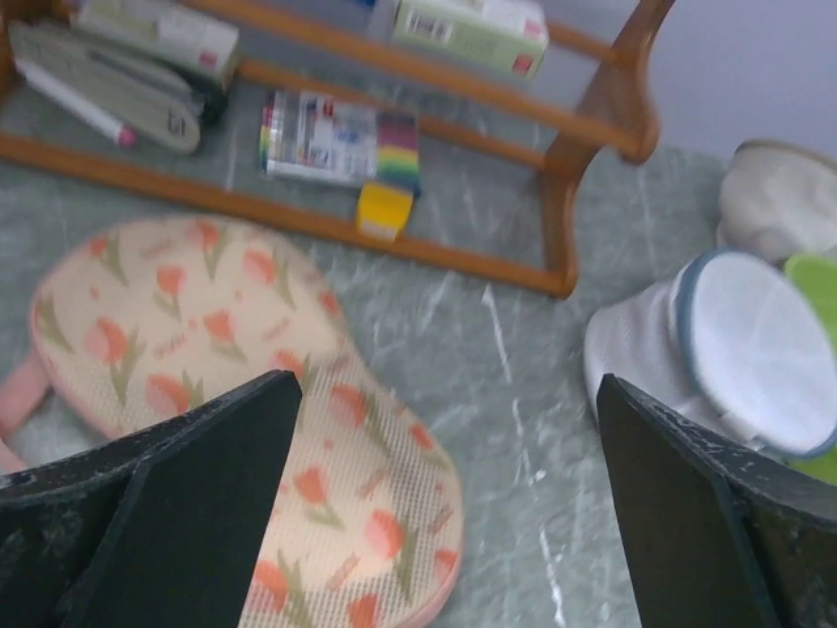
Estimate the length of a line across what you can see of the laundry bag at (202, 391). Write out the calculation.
Actual size ~ 29.4 cm
Opposite edges: (41, 283), (459, 563)
Apparent size = sqrt((459 - 41)**2 + (563 - 283)**2) = 503 px
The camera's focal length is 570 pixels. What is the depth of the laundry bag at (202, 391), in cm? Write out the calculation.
Distance from the camera = focal length * actual size / apparent size = 570 * 29.4 / 503 = 33.3 cm
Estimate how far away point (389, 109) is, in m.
0.555
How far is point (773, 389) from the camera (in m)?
0.403
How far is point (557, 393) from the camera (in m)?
0.482
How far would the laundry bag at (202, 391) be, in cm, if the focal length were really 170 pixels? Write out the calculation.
Distance from the camera = focal length * actual size / apparent size = 170 * 29.4 / 503 = 9.9 cm
